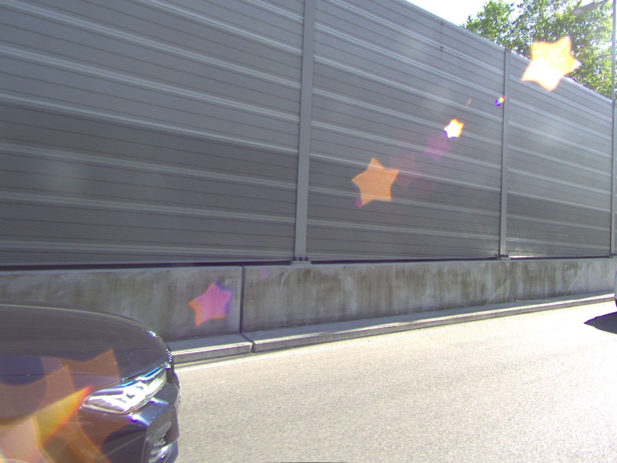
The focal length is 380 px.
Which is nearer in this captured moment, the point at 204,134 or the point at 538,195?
the point at 204,134

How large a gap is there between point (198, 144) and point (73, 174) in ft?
4.94

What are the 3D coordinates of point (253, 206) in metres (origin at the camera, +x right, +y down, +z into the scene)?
(-0.78, -0.34, 5.45)

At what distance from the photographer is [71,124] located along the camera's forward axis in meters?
4.38

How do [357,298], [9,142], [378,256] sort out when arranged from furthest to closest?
[378,256] → [357,298] → [9,142]

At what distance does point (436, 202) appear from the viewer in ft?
23.9

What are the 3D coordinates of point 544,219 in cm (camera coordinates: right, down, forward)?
(571, -28, 914)

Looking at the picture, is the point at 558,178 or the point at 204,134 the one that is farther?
the point at 558,178

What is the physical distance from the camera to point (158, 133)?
4861 millimetres

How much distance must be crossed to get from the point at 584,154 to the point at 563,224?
2.05m

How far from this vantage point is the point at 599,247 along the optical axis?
10.5 metres

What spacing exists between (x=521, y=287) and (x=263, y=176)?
6409 millimetres

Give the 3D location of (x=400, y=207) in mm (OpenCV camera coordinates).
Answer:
(1656, -412, 6843)

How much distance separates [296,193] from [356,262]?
1.46m

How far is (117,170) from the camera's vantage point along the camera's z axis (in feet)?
15.1

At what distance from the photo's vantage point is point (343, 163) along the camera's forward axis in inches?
246

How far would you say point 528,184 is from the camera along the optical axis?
885cm

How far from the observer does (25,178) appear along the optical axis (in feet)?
13.7

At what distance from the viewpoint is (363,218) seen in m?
6.37

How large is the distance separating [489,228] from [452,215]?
47.1 inches

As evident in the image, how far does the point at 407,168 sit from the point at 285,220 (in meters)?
2.62

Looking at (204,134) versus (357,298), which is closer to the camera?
(204,134)

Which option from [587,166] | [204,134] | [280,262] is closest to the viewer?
[204,134]
